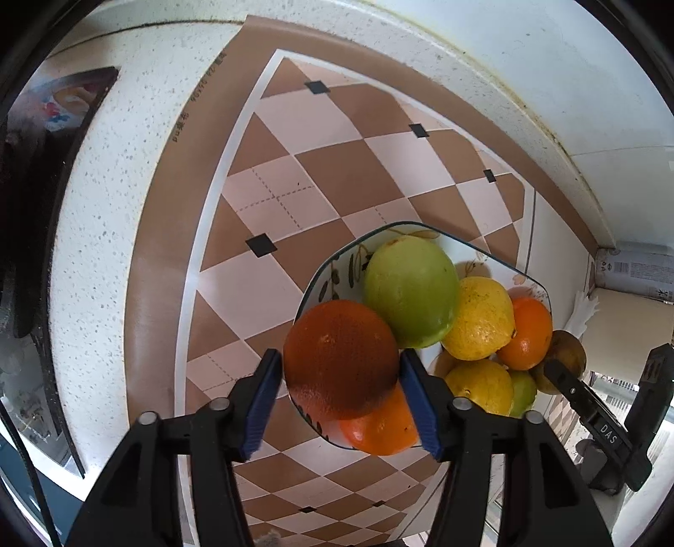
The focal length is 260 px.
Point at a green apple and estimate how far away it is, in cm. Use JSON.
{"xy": [411, 290], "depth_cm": 11.7}
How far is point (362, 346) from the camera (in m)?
0.095
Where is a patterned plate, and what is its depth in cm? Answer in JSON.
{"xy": [337, 276], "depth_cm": 14.2}
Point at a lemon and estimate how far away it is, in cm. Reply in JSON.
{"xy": [480, 320], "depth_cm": 13.5}
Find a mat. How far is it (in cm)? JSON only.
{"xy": [337, 168], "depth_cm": 15.5}
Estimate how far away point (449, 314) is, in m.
0.121
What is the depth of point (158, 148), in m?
0.119
